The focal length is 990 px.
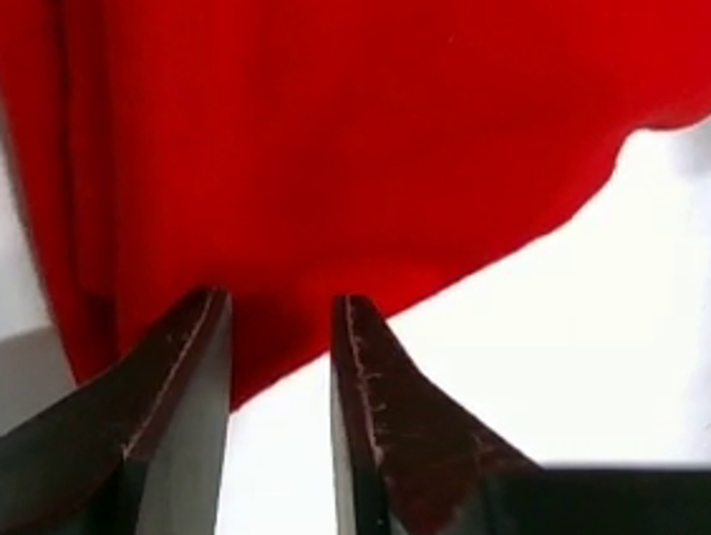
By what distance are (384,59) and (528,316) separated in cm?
9.6

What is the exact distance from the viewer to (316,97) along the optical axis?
0.16 meters

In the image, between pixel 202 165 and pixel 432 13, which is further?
pixel 432 13

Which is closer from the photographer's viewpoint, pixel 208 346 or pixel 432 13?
pixel 208 346

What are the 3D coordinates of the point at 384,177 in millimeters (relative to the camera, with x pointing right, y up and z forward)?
(5, 16, 174)

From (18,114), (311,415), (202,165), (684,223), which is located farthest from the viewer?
(684,223)

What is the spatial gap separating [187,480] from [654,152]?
0.19 m

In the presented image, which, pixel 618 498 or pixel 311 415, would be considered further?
pixel 311 415

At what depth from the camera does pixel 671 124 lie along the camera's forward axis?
0.26 metres

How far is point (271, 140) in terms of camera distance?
0.15 m

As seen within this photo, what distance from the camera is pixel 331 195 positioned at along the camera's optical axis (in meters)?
0.17

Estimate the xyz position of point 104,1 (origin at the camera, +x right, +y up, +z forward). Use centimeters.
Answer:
(-3.2, 3.3, 12.1)

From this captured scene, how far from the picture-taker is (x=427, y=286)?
7.53 inches

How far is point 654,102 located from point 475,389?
7.7cm

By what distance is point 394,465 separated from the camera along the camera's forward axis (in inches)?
3.30

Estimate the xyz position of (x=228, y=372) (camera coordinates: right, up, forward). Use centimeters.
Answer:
(-2.0, -1.6, 15.6)

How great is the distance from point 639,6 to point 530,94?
35 millimetres

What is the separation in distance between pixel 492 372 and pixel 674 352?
4.70 inches

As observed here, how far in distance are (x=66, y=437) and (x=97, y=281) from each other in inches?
1.95

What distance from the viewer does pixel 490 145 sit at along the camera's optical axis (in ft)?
0.64

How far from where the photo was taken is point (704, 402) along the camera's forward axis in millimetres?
369

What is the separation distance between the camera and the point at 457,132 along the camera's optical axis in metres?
0.18

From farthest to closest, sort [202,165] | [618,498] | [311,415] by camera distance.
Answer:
[311,415], [202,165], [618,498]
